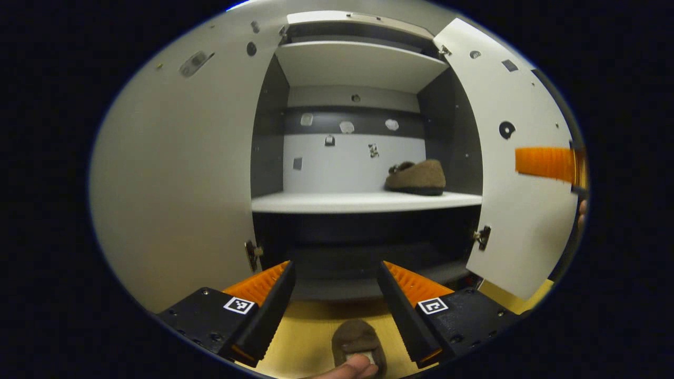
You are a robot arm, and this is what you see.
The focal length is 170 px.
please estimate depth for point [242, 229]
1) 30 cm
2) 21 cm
2
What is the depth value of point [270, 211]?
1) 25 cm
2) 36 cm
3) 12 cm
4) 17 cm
1
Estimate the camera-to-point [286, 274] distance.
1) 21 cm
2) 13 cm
2
